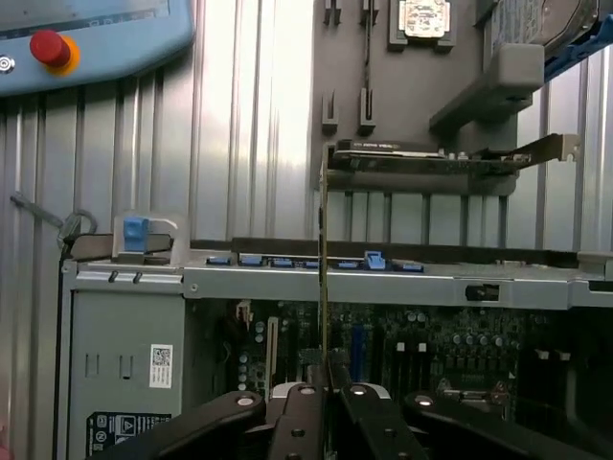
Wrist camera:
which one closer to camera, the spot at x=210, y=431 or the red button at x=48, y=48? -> The spot at x=210, y=431.
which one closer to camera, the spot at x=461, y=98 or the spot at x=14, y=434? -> The spot at x=461, y=98.
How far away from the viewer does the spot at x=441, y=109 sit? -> ~37.5 cm.
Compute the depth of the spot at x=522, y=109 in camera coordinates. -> ~35.2 cm.
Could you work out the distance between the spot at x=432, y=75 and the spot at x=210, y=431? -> ~38.6 cm.
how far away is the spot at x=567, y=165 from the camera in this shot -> ~38.6 cm.
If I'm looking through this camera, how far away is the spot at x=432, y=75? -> ~37.6 cm.
